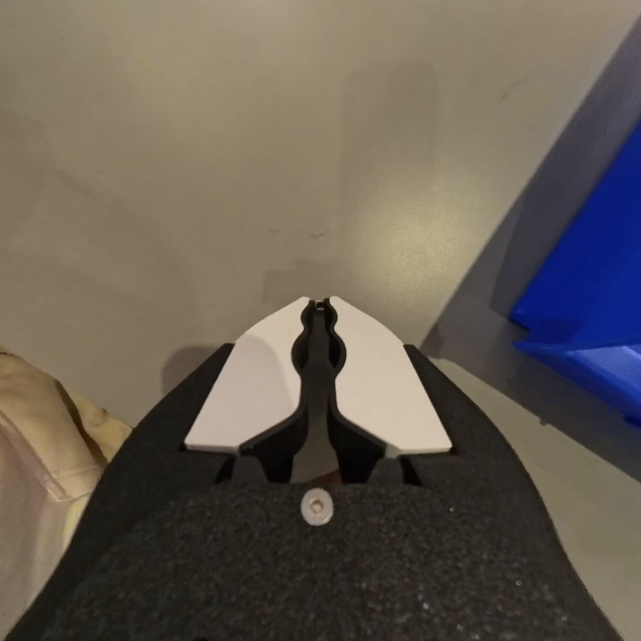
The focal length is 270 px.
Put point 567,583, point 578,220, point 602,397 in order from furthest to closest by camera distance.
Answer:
1. point 578,220
2. point 602,397
3. point 567,583

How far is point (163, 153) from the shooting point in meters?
0.14

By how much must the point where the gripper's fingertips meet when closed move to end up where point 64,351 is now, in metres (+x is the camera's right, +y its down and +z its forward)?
(-0.140, 0.027, 0.004)

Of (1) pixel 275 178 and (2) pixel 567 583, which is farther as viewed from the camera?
(1) pixel 275 178

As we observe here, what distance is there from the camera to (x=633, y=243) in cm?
9.4

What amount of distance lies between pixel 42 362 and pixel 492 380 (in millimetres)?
247

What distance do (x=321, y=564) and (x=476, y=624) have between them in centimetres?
2.3

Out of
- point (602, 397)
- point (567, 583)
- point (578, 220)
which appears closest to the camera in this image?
point (567, 583)

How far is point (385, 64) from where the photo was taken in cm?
14.1

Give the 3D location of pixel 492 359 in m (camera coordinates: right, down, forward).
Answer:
(0.094, 0.021, 0.147)

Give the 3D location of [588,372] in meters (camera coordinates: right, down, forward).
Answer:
(0.099, 0.019, 0.099)

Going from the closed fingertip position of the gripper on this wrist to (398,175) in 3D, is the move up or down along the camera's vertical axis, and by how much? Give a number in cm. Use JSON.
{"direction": "up", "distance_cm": 6.8}

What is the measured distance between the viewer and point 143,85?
142mm

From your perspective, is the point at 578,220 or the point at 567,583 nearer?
the point at 567,583

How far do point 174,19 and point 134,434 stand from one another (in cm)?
20.2

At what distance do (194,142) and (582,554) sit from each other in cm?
31.1

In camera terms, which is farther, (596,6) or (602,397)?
(596,6)

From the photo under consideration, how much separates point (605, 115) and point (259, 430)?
0.741 feet

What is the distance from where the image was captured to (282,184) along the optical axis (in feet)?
0.47

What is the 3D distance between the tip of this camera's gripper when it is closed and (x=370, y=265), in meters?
0.03

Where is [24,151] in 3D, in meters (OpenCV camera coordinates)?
(-0.158, -0.090, 0.143)

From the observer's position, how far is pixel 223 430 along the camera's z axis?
2.62 inches

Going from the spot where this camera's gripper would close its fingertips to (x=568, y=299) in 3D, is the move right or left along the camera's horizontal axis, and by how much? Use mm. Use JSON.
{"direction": "right", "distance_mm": 100}

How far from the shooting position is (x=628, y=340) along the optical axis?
75mm

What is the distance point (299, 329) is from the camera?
0.10 metres

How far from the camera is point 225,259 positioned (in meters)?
0.15
